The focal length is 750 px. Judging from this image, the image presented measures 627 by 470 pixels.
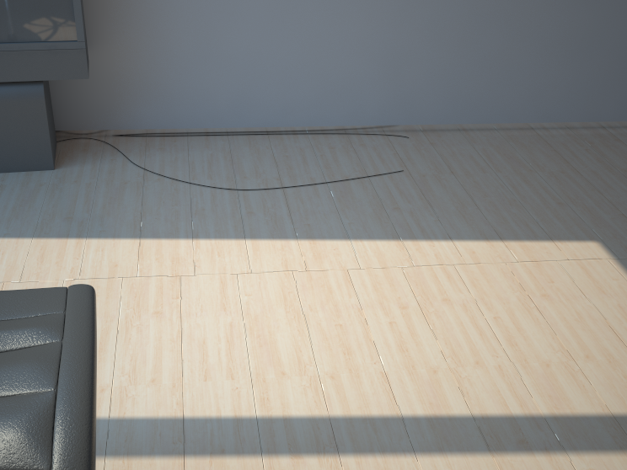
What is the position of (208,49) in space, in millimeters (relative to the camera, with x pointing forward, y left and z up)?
(4400, 615, 1086)

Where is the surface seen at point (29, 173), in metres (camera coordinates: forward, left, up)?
(4.06, 1.56, 0.34)

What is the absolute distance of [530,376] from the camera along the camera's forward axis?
9.24 feet

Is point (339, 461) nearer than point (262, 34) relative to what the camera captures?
Yes

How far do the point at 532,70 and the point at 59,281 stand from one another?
320 centimetres

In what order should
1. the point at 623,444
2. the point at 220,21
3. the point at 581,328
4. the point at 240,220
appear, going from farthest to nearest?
the point at 220,21, the point at 240,220, the point at 581,328, the point at 623,444

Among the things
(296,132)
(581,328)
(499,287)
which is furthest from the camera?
(296,132)

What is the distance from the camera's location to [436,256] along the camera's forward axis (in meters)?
3.53

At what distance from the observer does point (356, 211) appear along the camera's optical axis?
388cm

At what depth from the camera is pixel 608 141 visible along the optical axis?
16.1ft

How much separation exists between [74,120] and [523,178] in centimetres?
266

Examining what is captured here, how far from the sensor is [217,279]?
3260mm

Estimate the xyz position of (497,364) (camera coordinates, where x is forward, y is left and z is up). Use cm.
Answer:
(287, -70, -49)

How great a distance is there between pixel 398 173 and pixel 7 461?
125 inches

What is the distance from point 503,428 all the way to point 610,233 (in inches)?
65.0

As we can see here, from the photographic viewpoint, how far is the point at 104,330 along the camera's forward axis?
290cm

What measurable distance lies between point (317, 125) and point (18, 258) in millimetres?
2129

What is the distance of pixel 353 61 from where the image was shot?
4.59 metres

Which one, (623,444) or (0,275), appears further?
(0,275)

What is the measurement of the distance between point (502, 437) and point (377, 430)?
0.42 metres

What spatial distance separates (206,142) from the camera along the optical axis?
4.55 m

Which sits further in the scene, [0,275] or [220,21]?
[220,21]

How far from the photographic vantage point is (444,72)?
4719mm
